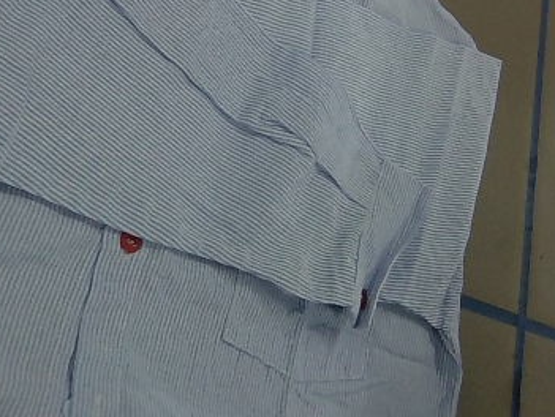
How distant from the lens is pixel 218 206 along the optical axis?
0.413 metres

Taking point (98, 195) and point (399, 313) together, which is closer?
point (98, 195)

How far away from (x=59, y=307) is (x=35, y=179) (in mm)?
63

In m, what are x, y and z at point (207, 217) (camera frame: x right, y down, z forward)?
(-0.039, 0.005, 0.407)

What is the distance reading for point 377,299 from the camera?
48.2 centimetres

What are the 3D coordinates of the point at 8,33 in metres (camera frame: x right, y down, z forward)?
(-0.129, -0.084, 0.340)

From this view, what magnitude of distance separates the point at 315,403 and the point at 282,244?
0.098 metres

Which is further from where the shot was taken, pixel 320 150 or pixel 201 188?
pixel 320 150

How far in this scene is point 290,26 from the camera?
0.461m

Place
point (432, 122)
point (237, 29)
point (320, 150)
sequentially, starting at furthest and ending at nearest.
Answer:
point (432, 122) → point (320, 150) → point (237, 29)

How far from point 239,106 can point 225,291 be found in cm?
10.8

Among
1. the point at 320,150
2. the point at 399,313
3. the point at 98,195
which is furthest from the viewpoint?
the point at 399,313

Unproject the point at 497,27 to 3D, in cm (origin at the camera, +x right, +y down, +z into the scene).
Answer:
(18.0, -14.9, 61.7)

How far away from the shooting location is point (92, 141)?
36.5 centimetres

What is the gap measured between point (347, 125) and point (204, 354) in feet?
0.581

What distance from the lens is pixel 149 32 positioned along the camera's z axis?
392 millimetres

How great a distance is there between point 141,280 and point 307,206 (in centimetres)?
12.3

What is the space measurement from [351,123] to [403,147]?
0.178 feet

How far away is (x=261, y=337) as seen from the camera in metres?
0.427

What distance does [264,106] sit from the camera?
17.37 inches

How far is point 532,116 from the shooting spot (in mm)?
638

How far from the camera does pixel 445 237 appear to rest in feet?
1.751
